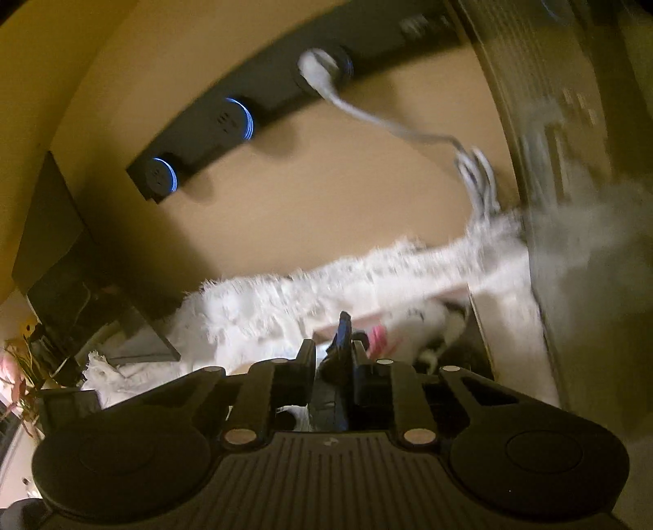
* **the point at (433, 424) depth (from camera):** 6.1 centimeters
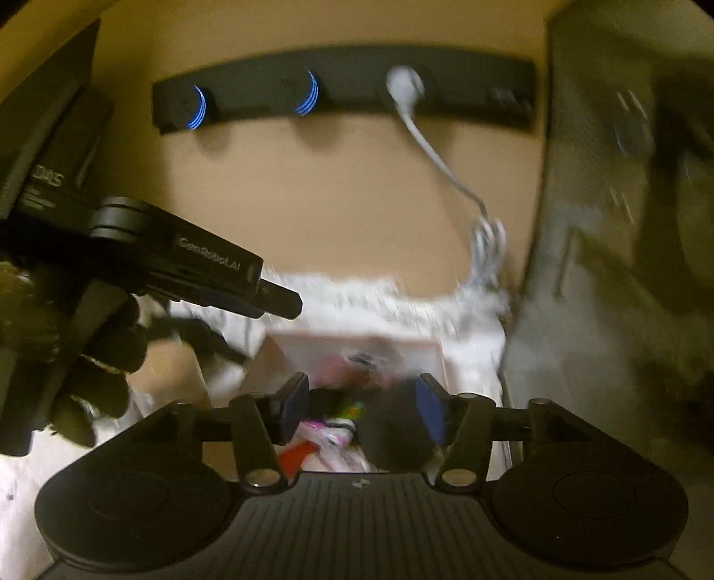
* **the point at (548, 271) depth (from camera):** 31.1 centimeters
